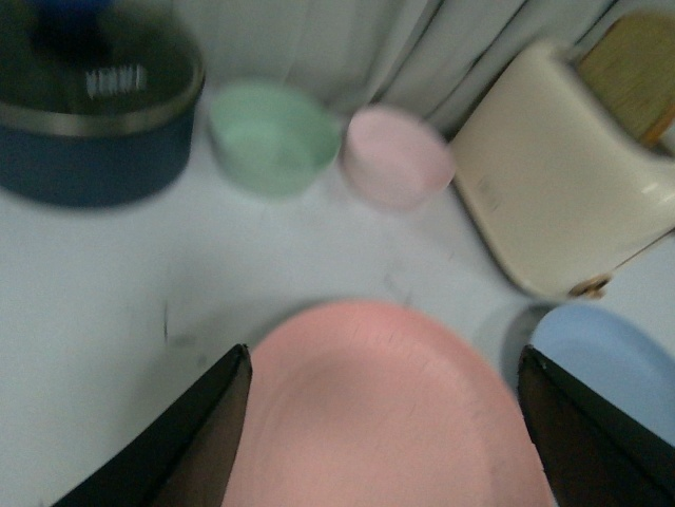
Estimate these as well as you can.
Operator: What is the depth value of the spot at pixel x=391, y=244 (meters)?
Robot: 0.428
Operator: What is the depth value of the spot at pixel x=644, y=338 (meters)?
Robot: 0.431
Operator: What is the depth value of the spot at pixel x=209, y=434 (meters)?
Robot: 0.077
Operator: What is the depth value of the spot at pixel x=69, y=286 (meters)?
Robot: 0.288
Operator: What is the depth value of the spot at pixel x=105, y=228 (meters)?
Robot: 0.326
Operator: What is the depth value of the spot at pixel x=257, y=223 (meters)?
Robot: 0.383
